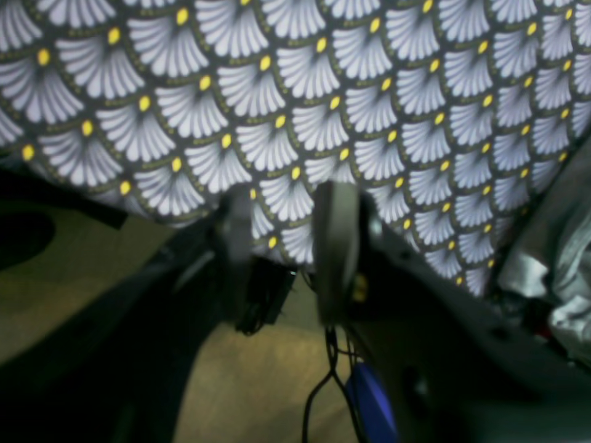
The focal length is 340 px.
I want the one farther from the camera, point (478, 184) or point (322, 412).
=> My answer is point (322, 412).
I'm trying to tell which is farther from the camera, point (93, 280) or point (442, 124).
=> It's point (93, 280).
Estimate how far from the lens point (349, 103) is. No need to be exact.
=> About 7 inches.
